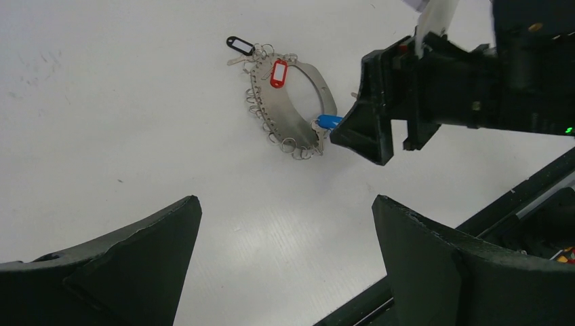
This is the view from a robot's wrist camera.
the black tag at (236, 43) forward offset from the fingertips along the tool axis: 370 mm.
the black tag at (236, 43) L/R of the fingertips: Left.
side offset from the fingertips to the red tag at (280, 66): 18 mm left.
the red tag at (280, 66) offset from the fingertips along pointing direction: 340 mm.
